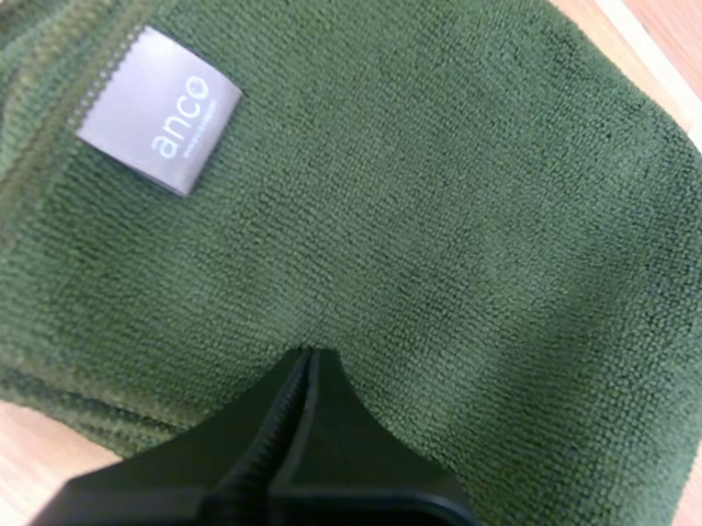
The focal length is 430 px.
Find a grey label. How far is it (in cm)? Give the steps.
Position in the image: (160, 110)
Endpoints: (130, 166), (194, 54)
Span in the image = sqrt((194 - 130)^2 + (166 - 54)^2) = 129 px
True span: about 3.2 cm
Distance = focal length * true span / span in the image = 430 * 3.2 / 129 = 10.7 cm
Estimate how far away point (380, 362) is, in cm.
12.3
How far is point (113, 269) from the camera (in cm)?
10.2
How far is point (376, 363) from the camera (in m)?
0.123
